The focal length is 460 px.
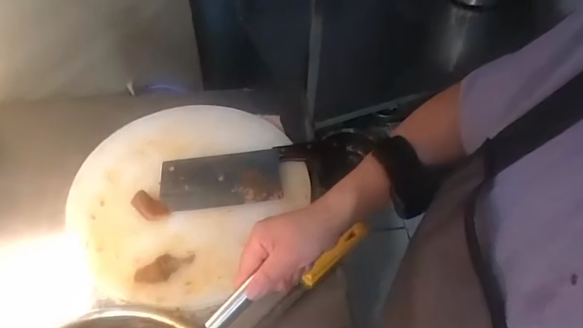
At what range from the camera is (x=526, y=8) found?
1360mm

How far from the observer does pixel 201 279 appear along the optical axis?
2.060 feet

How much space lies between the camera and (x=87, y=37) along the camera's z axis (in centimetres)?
109.3

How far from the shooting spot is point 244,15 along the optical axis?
146.7cm

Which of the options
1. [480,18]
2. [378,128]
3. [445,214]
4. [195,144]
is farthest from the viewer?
[378,128]

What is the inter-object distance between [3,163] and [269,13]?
1.007 m

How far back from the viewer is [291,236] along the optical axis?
47.0cm

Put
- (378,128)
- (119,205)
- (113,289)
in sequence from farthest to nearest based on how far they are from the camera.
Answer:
(378,128) → (119,205) → (113,289)

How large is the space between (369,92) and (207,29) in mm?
560

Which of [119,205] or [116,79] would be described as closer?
[119,205]

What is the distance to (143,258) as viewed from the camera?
2.092ft

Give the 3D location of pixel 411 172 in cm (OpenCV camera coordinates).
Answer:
(12.4, 0.9, 46.8)

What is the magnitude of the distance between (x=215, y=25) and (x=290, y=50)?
315 millimetres

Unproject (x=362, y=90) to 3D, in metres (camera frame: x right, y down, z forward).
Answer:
(0.191, -0.199, 1.226)

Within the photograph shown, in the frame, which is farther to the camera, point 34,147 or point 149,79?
point 149,79

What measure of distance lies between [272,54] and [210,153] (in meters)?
0.928

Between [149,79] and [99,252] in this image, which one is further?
[149,79]

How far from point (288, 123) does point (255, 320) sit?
0.832 m

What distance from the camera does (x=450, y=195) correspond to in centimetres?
35.2

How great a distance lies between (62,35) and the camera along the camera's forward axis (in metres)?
1.054

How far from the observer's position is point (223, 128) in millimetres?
796

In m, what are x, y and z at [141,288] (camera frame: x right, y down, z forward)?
(-0.201, 0.167, 0.612)

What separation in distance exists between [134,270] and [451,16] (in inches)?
45.78
